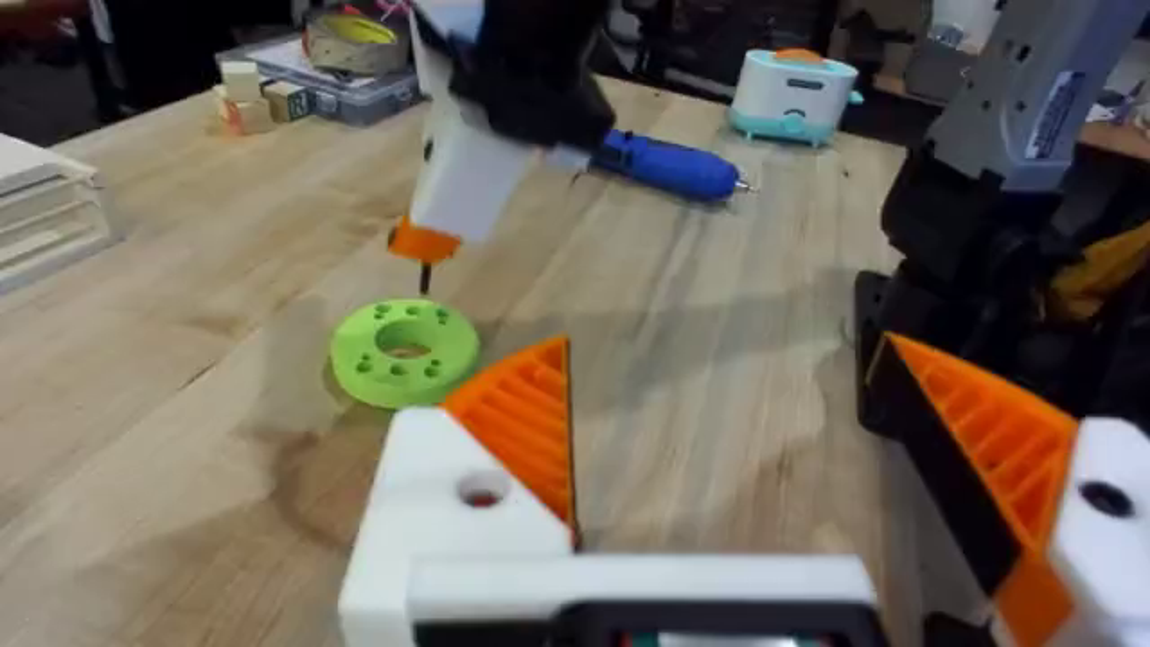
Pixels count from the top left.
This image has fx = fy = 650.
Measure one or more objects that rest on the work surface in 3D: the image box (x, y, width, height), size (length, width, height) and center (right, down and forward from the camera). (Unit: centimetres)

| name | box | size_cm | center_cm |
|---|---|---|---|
| green plastic disc | [331, 298, 149, 110] | [8.3, 8.1, 2.1] | [-10.3, 2.1, 40.0] |

